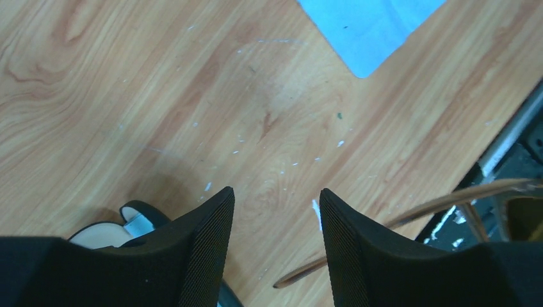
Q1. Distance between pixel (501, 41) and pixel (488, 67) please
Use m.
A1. 0.027 metres or so.

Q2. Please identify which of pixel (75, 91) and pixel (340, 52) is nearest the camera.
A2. Pixel (75, 91), by the look of it.

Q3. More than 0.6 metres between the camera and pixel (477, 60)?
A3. Nope

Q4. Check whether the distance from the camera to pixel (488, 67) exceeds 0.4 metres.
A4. Nope

